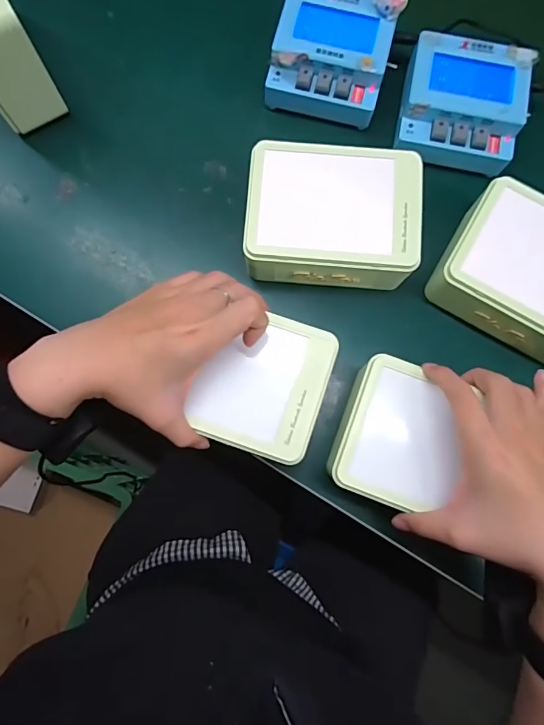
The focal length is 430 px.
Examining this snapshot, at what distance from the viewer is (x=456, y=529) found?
0.901 feet

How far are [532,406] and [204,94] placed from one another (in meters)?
0.403

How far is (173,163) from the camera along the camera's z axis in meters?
0.410

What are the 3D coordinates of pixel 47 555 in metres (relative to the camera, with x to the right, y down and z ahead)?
(-0.456, 0.390, 0.872)

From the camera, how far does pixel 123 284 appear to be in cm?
39.5

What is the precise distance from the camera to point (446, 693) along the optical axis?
15.49 inches

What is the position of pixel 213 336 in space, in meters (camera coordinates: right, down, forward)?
(-0.039, -0.017, 0.285)

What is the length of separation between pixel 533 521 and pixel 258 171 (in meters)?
0.314

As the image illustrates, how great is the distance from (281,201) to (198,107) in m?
0.158

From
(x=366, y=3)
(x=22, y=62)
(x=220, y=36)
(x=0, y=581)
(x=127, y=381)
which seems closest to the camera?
(x=127, y=381)

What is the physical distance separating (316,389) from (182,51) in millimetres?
376

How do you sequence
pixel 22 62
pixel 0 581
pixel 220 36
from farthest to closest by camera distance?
pixel 0 581 → pixel 220 36 → pixel 22 62

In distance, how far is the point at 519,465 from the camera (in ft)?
0.869

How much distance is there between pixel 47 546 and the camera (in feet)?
2.866

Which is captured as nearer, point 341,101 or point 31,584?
point 341,101

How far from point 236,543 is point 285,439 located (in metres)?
0.235

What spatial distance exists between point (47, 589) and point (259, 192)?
90.5 cm

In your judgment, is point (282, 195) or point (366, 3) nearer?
point (282, 195)

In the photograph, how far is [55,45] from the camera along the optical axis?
425 millimetres

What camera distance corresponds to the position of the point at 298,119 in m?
0.424

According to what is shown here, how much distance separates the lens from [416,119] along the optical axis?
1.265 feet

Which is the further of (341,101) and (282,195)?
(341,101)

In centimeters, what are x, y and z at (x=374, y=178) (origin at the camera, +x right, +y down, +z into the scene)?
(8.3, -15.1, 35.6)
